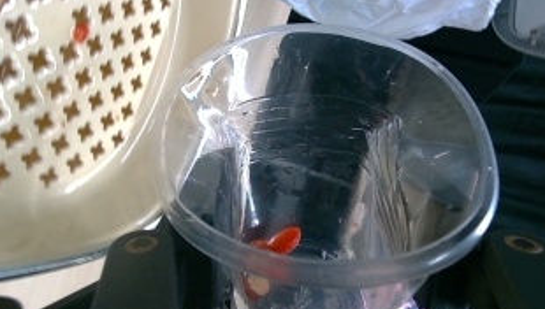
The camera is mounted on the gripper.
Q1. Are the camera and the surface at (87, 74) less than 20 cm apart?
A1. Yes

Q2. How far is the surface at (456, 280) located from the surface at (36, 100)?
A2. ~13.0 cm

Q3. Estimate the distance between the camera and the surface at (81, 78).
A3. ~13.6 cm

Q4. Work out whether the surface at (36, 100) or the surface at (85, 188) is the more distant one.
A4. The surface at (85, 188)

